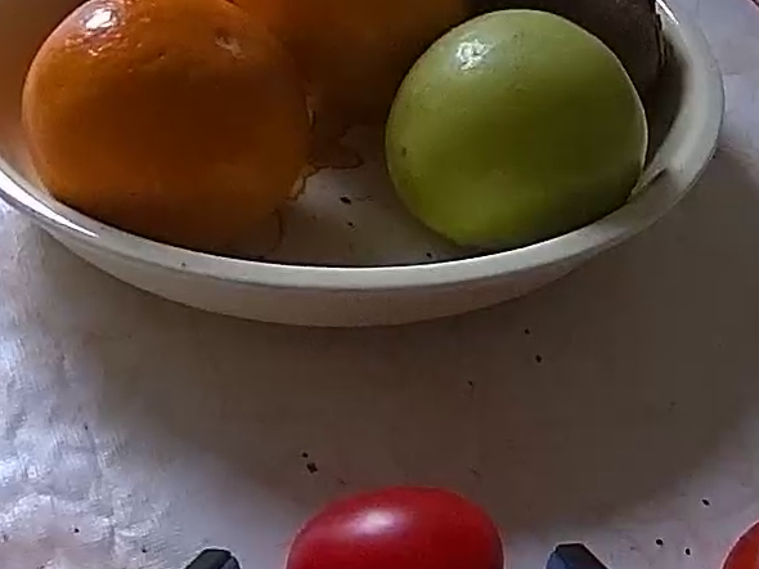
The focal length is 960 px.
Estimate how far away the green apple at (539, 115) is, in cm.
20.5
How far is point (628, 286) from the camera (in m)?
0.229
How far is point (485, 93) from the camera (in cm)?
18.9
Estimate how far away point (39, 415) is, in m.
0.189
